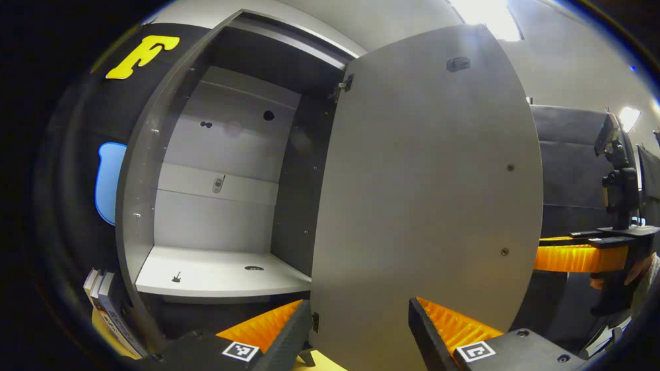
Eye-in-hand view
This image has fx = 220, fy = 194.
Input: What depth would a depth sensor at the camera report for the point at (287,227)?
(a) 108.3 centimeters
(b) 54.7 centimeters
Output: (b)
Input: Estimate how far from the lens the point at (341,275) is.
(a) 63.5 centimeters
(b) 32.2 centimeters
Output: (b)
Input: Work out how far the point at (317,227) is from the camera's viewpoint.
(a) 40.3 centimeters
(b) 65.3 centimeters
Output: (a)
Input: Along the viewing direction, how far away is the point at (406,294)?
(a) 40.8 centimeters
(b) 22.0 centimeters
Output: (b)
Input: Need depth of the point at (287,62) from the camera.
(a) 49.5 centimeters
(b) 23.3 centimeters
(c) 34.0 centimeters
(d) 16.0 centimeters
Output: (a)
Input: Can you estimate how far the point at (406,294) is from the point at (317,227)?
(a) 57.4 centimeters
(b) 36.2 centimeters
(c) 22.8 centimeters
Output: (c)
